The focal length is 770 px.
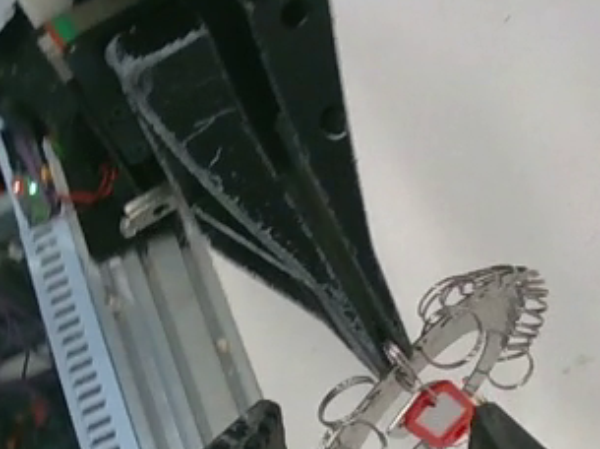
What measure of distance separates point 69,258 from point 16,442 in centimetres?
13.5

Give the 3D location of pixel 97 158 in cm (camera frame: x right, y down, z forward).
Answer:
(-14.5, -4.6, 58.6)

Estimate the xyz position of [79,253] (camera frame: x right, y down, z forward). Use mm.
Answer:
(-160, 22, 582)

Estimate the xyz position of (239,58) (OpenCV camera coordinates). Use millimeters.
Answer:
(-14, -39, 194)

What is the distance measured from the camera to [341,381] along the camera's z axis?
498 mm

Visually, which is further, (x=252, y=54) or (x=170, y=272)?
(x=170, y=272)

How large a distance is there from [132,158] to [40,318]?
406mm

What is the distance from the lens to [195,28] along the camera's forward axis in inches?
6.99

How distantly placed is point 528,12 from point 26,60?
35.2 cm

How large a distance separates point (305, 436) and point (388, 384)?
0.899 feet

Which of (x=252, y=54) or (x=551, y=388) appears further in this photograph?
(x=551, y=388)

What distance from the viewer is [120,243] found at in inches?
22.55

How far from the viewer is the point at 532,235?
513 mm

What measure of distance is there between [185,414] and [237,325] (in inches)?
2.71

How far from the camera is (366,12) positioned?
61.3 centimetres

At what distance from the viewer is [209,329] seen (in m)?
0.54

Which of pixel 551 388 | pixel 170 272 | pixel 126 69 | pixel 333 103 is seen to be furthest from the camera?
pixel 170 272

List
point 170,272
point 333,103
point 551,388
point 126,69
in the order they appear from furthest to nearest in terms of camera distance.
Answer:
point 170,272
point 551,388
point 333,103
point 126,69

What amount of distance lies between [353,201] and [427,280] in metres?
0.31

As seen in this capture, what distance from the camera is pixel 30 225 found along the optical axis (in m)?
0.60

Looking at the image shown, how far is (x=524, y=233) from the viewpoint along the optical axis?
515 millimetres

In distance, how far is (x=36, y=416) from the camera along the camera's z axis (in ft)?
1.79

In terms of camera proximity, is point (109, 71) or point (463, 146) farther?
point (463, 146)
